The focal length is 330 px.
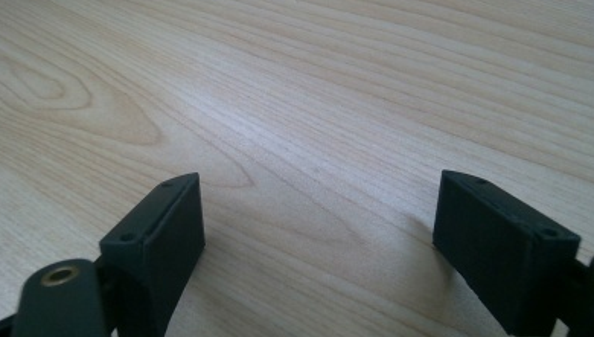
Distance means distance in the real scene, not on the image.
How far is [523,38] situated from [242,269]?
0.16 meters

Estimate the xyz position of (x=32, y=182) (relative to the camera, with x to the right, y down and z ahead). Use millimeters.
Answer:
(-94, 5, 115)

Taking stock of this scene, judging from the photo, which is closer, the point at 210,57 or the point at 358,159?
the point at 358,159

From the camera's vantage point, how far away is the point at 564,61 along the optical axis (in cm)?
14.8

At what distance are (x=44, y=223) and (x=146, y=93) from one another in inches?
2.40

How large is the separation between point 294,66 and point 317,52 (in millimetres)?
13

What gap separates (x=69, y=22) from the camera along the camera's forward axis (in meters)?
0.16

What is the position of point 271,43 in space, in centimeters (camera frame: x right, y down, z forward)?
(-1.2, -5.8, 15.2)

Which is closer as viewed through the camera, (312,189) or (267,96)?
(312,189)

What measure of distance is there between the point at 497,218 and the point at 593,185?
8.0 cm

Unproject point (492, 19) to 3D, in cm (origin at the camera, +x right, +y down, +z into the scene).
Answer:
(9.6, -7.3, 16.2)

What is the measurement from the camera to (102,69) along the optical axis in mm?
143

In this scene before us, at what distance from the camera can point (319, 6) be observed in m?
0.17

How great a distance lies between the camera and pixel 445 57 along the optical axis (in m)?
0.15

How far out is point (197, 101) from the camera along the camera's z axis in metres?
0.14

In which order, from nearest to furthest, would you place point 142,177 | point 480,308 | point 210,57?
1. point 480,308
2. point 142,177
3. point 210,57

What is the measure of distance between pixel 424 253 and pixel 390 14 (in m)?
0.12

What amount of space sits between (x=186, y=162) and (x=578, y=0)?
0.21m

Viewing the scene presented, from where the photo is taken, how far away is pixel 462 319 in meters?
0.10

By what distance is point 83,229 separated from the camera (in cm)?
10.7

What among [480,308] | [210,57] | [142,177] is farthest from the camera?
[210,57]

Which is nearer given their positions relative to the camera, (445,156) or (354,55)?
(445,156)

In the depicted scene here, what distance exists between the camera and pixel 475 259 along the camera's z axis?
7.5 cm
